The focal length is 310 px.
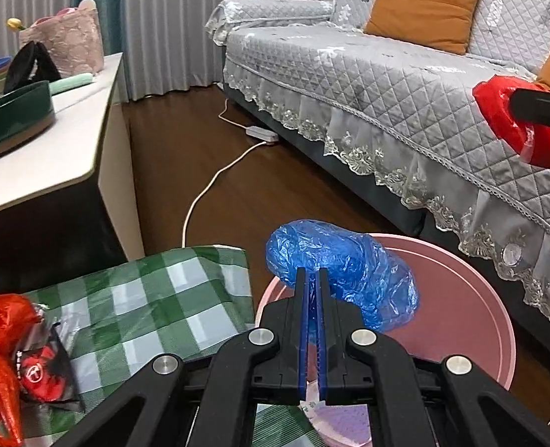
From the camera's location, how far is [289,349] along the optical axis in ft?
0.260

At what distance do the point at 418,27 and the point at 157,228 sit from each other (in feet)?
3.788

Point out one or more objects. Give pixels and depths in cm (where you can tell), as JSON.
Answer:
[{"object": "red-black wrapper", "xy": [45, 371]}, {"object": "green checked cloth", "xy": [154, 304], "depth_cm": 23.5}, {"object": "white low table", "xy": [14, 169]}, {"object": "pink bin", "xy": [473, 289], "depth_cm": 28.1}, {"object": "crumpled blue plastic bag", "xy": [348, 276], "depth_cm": 13.4}, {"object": "grey quilted sofa", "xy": [413, 94], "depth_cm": 49.6}]

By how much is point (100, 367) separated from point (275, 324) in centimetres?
18.3

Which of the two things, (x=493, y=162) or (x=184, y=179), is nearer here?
(x=493, y=162)

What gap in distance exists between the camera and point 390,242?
0.339 meters

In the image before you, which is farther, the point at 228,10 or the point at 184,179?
the point at 228,10

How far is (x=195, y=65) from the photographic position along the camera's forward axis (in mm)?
1832

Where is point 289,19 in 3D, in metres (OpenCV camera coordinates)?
(0.047, -1.093, 1.393)

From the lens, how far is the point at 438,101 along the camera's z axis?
1.480ft

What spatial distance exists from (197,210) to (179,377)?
2.659 feet

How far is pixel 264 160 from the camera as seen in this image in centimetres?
106.7

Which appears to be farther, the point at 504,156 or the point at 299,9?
the point at 299,9

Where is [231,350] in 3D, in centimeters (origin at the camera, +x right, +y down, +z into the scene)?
(-1.2, 3.3, 7.5)

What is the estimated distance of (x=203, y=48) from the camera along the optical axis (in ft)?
5.832

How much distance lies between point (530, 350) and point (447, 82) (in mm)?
558

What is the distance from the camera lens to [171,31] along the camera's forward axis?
1.614 m

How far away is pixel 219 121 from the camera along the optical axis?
1.398m
